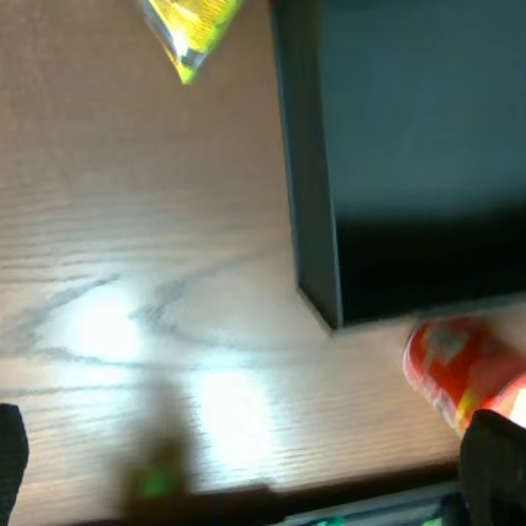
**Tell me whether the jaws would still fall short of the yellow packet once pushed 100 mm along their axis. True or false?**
True.

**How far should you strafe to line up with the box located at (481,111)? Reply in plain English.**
I'd say 160 mm right.

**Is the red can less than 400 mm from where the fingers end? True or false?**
True.

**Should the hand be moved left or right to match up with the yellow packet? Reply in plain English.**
Hmm, left.

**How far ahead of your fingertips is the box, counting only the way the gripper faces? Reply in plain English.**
Still 254 mm.

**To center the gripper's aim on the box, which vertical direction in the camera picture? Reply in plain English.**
It has to go up to point at the box.

